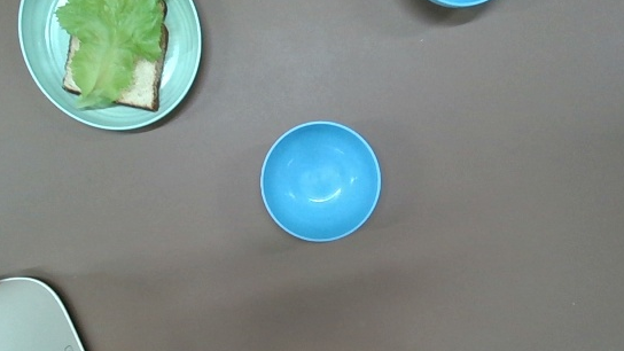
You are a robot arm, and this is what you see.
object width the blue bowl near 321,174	138 mm
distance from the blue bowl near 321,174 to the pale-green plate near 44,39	353 mm
